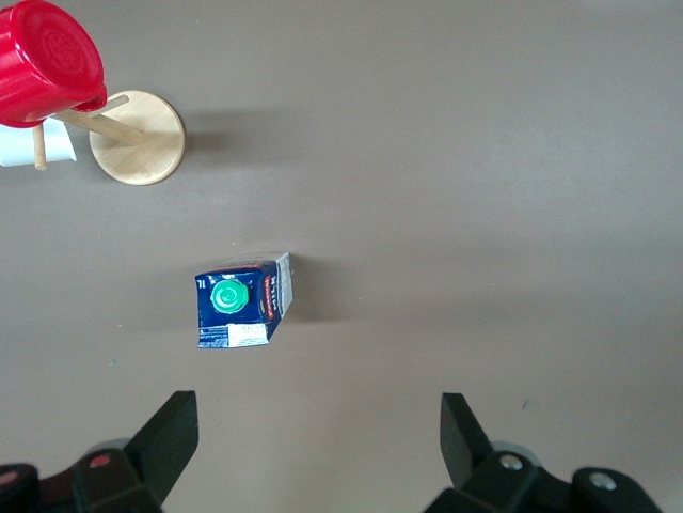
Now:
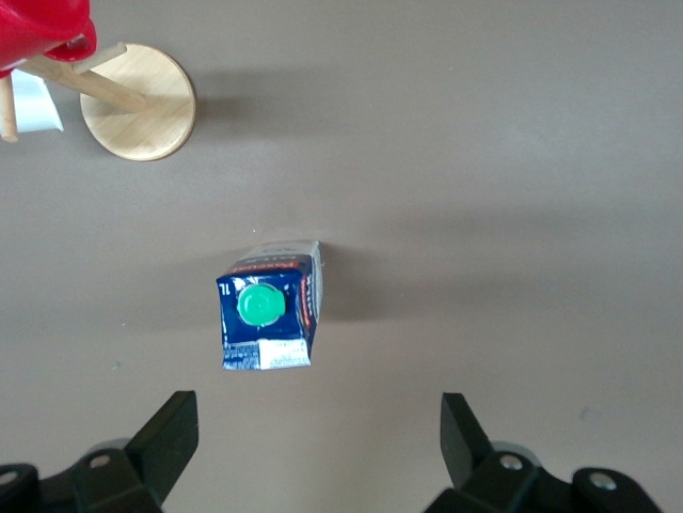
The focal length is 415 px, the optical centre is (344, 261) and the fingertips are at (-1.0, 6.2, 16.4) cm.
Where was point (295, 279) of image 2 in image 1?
[257, 276]
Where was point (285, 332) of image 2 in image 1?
[248, 318]
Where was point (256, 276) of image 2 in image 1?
[227, 274]
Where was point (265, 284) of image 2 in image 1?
[233, 279]
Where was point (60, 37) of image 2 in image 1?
[82, 98]
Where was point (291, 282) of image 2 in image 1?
[254, 278]
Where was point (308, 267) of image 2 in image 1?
[272, 270]
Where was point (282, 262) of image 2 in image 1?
[249, 264]
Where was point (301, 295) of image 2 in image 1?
[264, 291]
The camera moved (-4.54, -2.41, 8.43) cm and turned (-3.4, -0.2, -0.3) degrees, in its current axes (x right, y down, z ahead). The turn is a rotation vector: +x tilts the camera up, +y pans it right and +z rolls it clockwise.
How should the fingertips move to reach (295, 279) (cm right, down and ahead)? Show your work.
In image 1: (257, 276)
Lens distortion: small
Without the rotation = (257, 276) rotated by (3.4, 0.2, 0.3) degrees = (259, 251)
Shift in x = 259 - 295 = -36 px
Pixels from centre = 259 - 344 = -85 px
Depth = (focal length · move right - pixels from centre · move ahead) / shift = (415 · (-4.54) - (-85) · 8.43) / (-36) = (-1884.1 - (-716.55)) / (-36) = -1167.55 / (-36) = 32.4 cm
Right of the camera = (x - centre x) · depth / focal length = (295 - 344) · 32.4 / 415 = -3.8 cm
Down from the camera = (y - centre y) · depth / focal length = (279 - 261) · 32.4 / 415 = 1.4 cm
From the fingertips = (right, down, depth) - fingertips = (-3.8, 1.4, 32.4) - (-1.0, 6.2, 16.4) = (-2.8, -4.8, 16.0) cm
Is that point where the fingertips would close? no
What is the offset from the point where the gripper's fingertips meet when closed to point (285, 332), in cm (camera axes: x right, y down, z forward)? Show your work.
In image 1: (248, 318)
Lens distortion: small
Without the rotation = (248, 318) rotated by (3.4, 0.2, 0.3) degrees = (250, 293)
Shift in y = 293 - 332 = -39 px
Pixels from centre = 293 - 261 = 32 px
Depth = (focal length · move down - pixels from centre · move ahead) / shift = (415 · (-2.41) - 32 · 8.43) / (-39) = (-1000.15 - 269.76) / (-39) = -1269.91 / (-39) = 32.6 cm
Right of the camera = (x - centre x) · depth / focal length = (285 - 344) · 32.6 / 415 = -4.6 cm
Down from the camera = (y - centre y) · depth / focal length = (332 - 261) · 32.6 / 415 = 5.6 cm
From the fingertips = (right, down, depth) - fingertips = (-4.6, 5.6, 32.6) - (-1.0, 6.2, 16.4) = (-3.6, -0.6, 16.2) cm
Is that point where the fingertips would close? no
